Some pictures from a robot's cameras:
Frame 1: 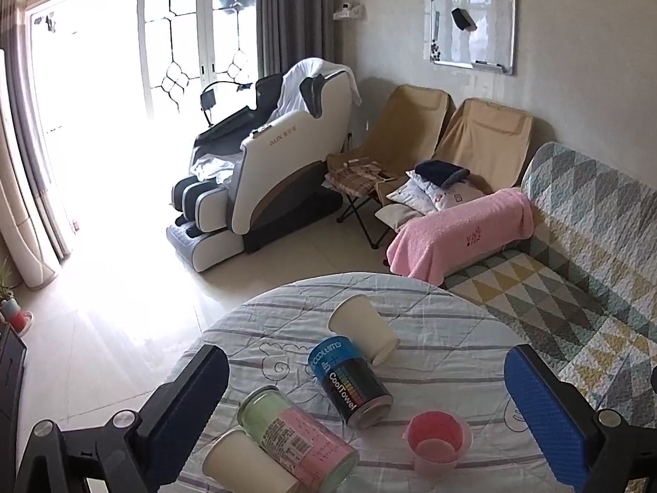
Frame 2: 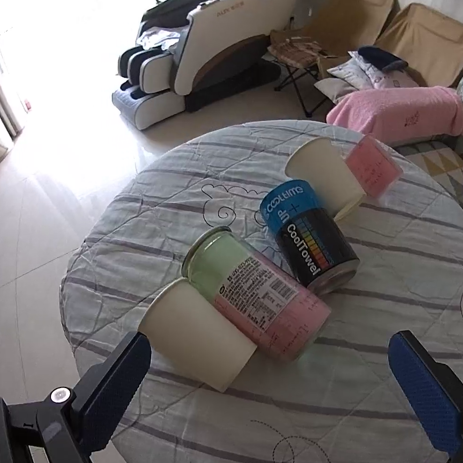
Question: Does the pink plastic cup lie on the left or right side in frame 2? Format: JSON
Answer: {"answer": "right"}

